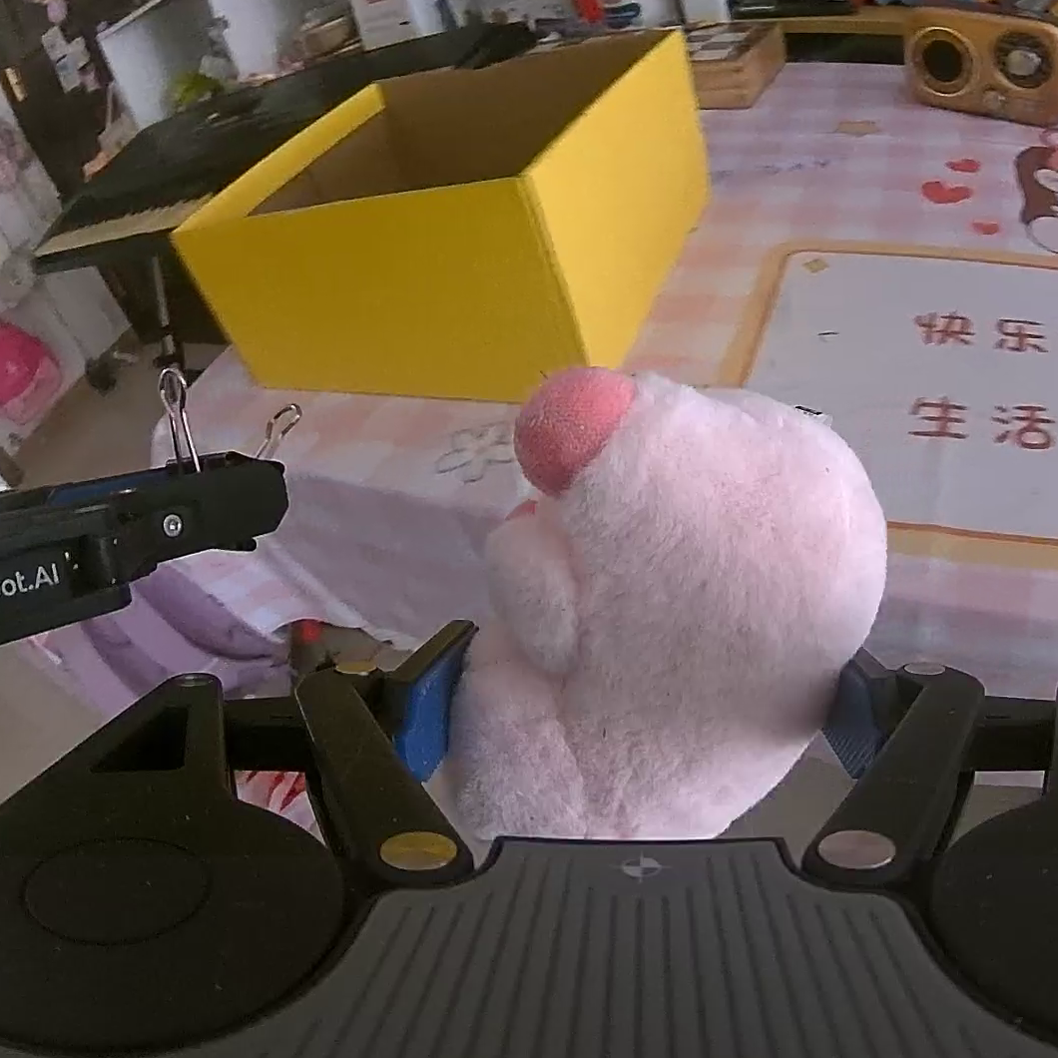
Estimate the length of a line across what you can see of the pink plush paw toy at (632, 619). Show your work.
True span ~ 5.5 cm
Endpoints: (491, 593), (849, 660)
Span in pixels = sqrt((849 - 491)**2 + (660 - 593)**2) = 364 px
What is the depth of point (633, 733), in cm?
10.5
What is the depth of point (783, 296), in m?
0.380
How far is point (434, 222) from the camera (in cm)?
28.8
